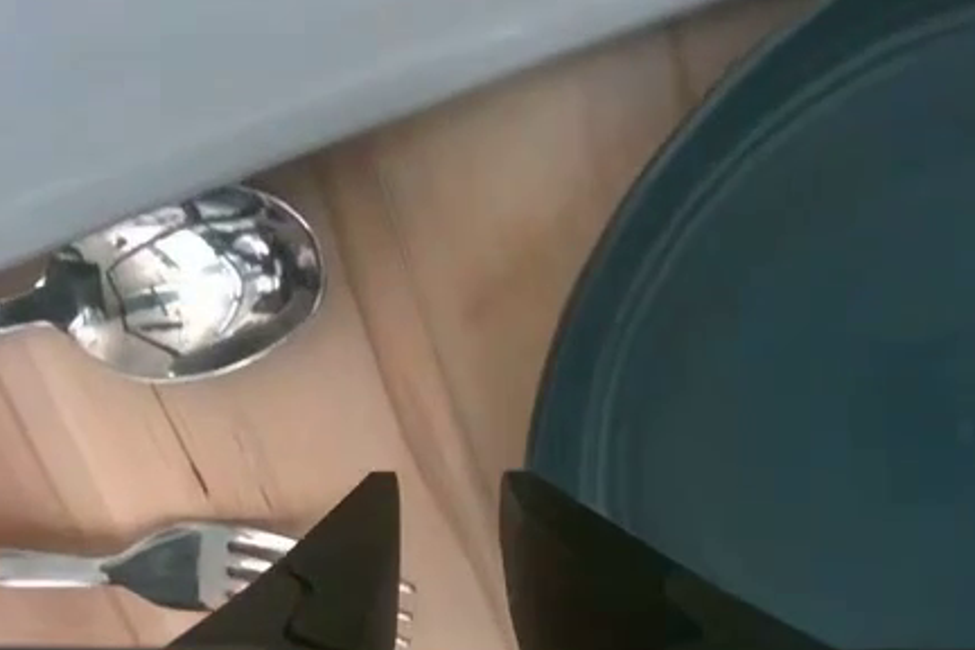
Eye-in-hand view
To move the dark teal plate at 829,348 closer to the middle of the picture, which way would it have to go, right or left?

Left

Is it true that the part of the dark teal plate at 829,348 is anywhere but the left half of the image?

Yes

